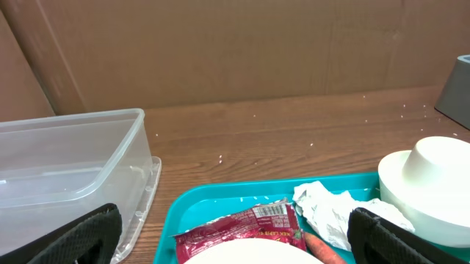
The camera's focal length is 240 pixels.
In the pointing direction, the distance still to close between the jaws and the white napkin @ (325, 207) is 12.4 cm.
If you compare the teal tray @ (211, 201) and the red wrapper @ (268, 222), the one nearest the gripper jaws is the red wrapper.
The forward offset of the large white plate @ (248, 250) from the gripper's fingertips along the gripper's pointing direction is 8.4 cm.
To aim the arm at the large white plate, jog it 1.3 cm to the right and 12.9 cm down.
The side of the gripper that the white napkin is on is the right.
